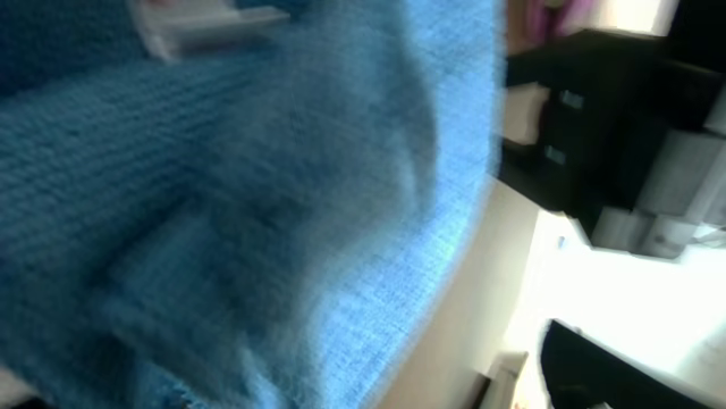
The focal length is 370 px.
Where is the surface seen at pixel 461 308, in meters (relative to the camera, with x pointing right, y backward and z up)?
(0.093, -0.359, -0.101)

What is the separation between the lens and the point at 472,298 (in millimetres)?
395

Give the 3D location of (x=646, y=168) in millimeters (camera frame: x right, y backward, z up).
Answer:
(91, -118, 12)

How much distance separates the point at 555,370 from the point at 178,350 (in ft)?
0.254

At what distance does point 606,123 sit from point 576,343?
3.45 inches

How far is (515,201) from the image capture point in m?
0.489

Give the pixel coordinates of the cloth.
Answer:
(227,205)

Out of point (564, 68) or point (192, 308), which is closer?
point (192, 308)

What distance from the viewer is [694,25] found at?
0.376 ft

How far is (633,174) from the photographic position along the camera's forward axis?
12.2 cm

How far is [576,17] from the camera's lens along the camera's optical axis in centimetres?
36.1

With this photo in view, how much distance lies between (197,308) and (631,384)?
0.075 meters

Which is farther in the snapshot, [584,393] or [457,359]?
[457,359]

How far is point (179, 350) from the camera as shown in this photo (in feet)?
0.209

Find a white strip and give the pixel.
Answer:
(210, 23)

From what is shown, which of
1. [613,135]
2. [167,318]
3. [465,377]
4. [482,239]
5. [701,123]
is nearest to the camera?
[167,318]

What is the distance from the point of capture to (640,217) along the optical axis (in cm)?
12.1

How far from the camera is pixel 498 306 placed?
572 mm

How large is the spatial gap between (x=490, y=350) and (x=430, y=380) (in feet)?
1.084
